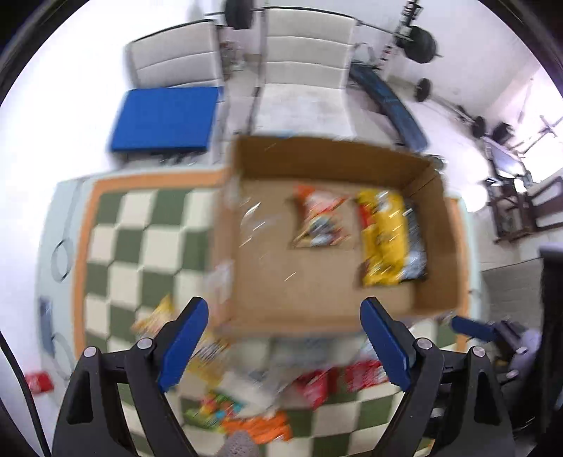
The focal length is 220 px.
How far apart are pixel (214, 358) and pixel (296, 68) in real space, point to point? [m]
1.067 m
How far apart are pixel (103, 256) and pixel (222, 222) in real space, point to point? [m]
0.288 m
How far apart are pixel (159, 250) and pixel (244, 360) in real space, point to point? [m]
0.229 m
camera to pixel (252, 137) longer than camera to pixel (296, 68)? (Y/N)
N
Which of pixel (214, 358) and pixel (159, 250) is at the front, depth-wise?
pixel (214, 358)
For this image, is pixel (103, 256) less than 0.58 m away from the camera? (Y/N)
Y
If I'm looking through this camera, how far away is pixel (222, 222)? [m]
0.262 m
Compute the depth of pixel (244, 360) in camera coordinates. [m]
0.294 m
